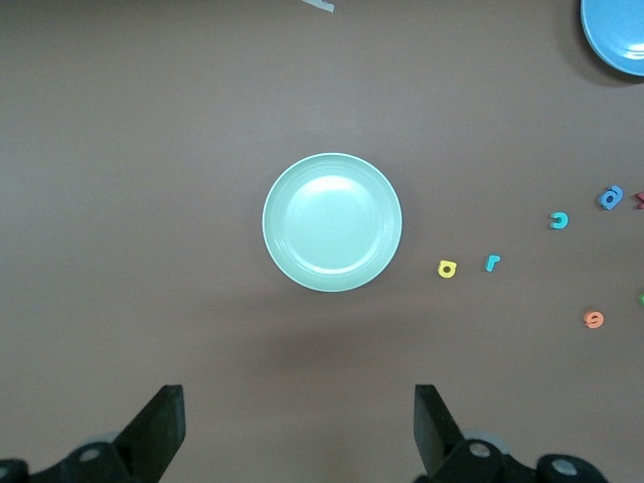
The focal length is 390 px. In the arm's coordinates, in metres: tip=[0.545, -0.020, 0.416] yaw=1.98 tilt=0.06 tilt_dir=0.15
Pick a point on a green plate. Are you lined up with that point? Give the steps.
Green plate: at (332, 220)
Going straight down, the gripper lands at: (322, 247)
Offset right in the picture: about 0.014 m
Offset up in the picture: about 0.038 m
Picture right, in the arm's axes = (cos(yaw), sin(yaw)) = (cos(1.98), sin(1.98)) = (-0.398, 0.917)
Picture up, in the arm's axes = (-sin(yaw), cos(yaw)) = (-0.917, -0.398)
Move = offset right * picture right + offset up * picture up = 0.014 * (-0.398, 0.917) + 0.038 * (-0.917, -0.398) = (-0.040, -0.002) m
Target = tip + move = (0.545, -0.020) + (-0.040, -0.002) = (0.505, -0.022) m
Distance to move = sqrt((-0.040)^2 + (-0.002)^2) = 0.040 m
Lined up (within 0.02 m)? 0.040 >= 0.02, so no
